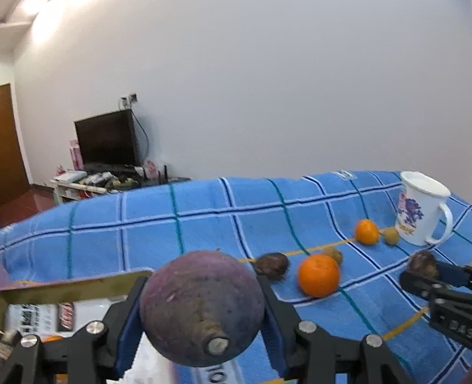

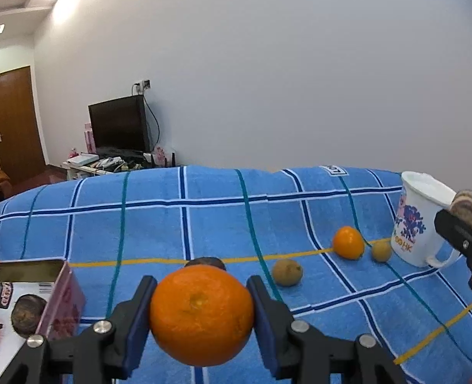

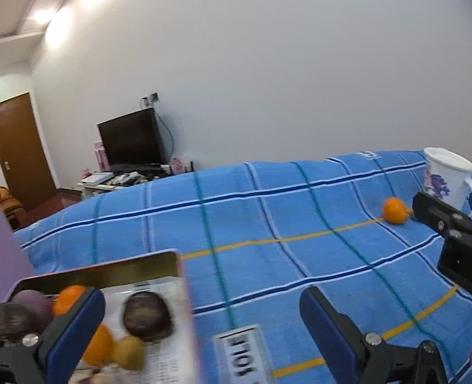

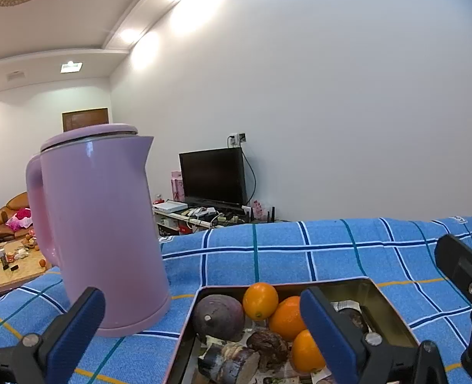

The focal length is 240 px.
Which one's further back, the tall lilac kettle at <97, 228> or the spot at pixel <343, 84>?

the spot at pixel <343, 84>

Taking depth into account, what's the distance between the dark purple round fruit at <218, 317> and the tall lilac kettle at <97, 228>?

approx. 0.142 metres

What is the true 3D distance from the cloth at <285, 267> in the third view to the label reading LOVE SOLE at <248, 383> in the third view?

approx. 0.128 metres

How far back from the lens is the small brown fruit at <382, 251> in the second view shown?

approx. 0.238 metres

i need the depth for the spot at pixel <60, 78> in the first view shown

approx. 1.832 metres

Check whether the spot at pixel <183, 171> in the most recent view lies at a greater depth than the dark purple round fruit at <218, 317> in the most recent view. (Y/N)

Y

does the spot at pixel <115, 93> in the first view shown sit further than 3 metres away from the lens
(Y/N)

N

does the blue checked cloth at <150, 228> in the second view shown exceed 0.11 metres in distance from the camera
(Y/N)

Y

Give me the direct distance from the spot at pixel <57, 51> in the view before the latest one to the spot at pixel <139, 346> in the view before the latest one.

approx. 3.504 metres

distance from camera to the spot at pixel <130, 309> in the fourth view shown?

approx. 0.213 metres

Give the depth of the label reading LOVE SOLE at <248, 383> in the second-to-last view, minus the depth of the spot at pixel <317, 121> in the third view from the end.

-0.994 metres

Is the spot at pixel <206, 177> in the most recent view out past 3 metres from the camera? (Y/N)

N

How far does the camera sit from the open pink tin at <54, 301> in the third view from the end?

approx. 0.123 metres

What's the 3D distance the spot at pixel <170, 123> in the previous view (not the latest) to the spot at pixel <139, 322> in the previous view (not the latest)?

approx. 1.684 metres

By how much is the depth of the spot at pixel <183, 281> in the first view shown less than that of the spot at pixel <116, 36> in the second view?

1.441 metres

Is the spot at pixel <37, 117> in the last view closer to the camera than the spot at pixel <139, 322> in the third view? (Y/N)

N

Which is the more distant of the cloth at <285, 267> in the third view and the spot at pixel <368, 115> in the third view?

the spot at pixel <368, 115> in the third view

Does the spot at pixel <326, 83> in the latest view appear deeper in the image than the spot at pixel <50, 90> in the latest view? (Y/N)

N

